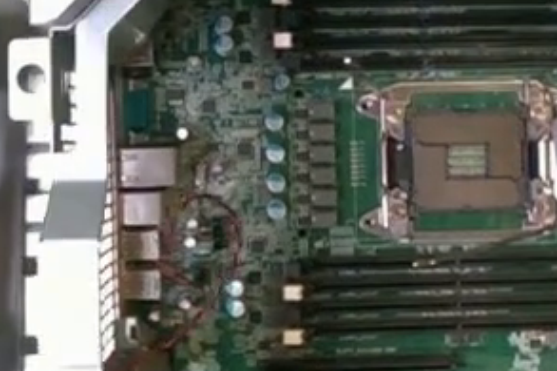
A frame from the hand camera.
In this image, the depth of the processor chip at pixel (466, 155) is roughly 358 mm.
The breadth of the processor chip at pixel (466, 155) is about 55 mm.
